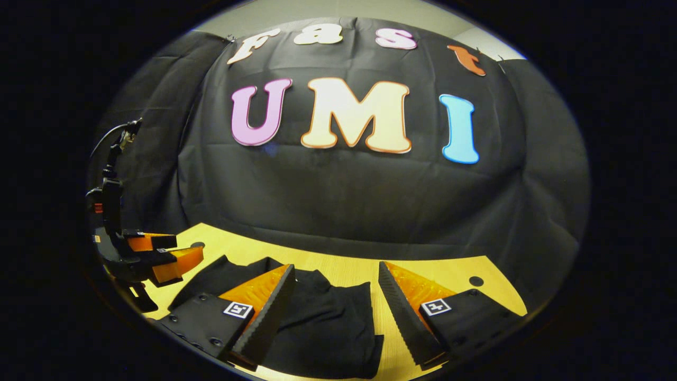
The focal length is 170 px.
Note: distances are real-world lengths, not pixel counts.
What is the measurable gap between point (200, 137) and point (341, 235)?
840 millimetres

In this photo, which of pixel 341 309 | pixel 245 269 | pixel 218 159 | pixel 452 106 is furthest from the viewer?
pixel 218 159

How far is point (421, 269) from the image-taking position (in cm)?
40.0

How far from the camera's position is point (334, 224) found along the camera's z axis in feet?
2.017

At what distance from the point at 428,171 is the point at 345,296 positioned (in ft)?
1.605

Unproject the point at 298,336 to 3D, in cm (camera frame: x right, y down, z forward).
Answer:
(-5.5, 22.1, 18.7)

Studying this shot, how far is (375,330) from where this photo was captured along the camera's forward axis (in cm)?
22.2

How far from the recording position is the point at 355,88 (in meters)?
0.468

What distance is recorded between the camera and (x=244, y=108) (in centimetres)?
52.3

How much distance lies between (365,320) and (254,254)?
0.341m

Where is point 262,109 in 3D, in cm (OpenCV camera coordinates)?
(-27.5, -41.8, 51.9)

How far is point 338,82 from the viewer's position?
0.466 meters

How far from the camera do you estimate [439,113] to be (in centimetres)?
44.7

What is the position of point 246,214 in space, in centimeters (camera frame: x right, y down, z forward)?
(-36.5, 3.2, 65.2)

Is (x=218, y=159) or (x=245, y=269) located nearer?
(x=245, y=269)

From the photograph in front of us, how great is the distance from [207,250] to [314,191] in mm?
413

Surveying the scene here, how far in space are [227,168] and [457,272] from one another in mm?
907

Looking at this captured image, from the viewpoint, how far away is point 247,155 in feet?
1.894

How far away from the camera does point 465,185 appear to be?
50.0cm

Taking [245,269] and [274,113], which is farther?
[274,113]

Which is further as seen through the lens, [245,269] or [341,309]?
[245,269]

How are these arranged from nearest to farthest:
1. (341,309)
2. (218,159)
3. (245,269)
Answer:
1. (341,309)
2. (245,269)
3. (218,159)

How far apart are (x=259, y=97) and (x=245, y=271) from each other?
67.7 cm
